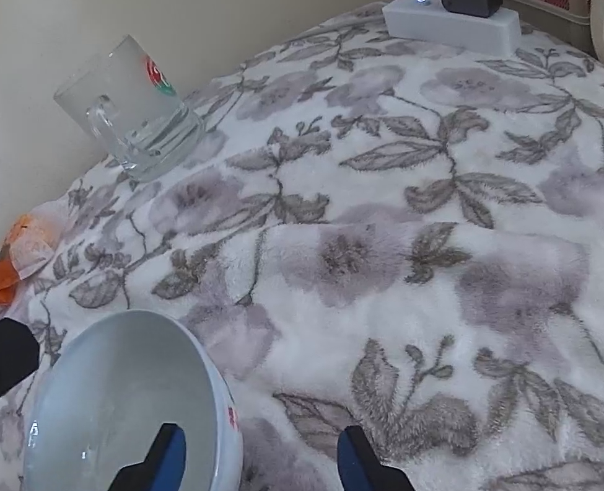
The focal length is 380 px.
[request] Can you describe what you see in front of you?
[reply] I see a soft white cloth with a grey and mauve floral pattern, with a pale bowl close to my gripper and a clear glass mug further back. There is something orange at the left edge, and a white block-shaped item with a black object on it at the top. A plain, light-coloured wall is behind them.
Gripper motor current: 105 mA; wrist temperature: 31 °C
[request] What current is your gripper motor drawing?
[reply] My gripper motor is drawing 105 mA.
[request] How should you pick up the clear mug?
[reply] Grip it gently by the handle or sides and keep it steady, since it looks like glass and could break.
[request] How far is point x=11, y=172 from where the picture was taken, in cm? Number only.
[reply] 38.8
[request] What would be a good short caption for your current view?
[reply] Tableware on a floral cloth
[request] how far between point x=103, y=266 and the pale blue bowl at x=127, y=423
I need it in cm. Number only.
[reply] 15.5
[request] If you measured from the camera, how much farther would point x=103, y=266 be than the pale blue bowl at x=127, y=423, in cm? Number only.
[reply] 12.0
